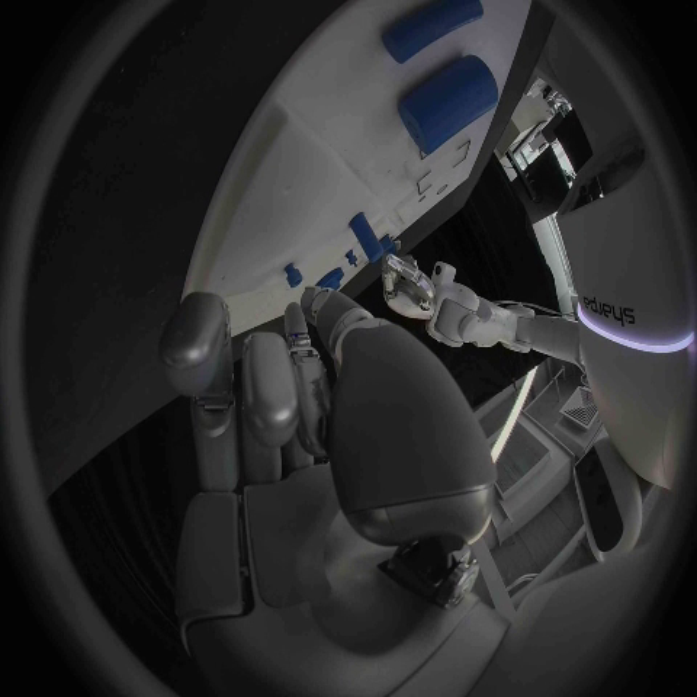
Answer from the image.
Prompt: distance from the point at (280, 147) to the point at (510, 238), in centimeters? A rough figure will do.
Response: 168 centimeters

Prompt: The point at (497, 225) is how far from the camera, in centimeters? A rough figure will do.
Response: 105 centimeters

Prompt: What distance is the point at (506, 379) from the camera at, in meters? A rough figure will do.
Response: 1.34 meters

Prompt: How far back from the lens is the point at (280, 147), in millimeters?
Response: 64 millimeters

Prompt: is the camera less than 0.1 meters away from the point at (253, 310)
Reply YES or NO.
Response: NO

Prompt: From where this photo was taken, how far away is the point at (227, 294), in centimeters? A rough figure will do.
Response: 13 centimeters

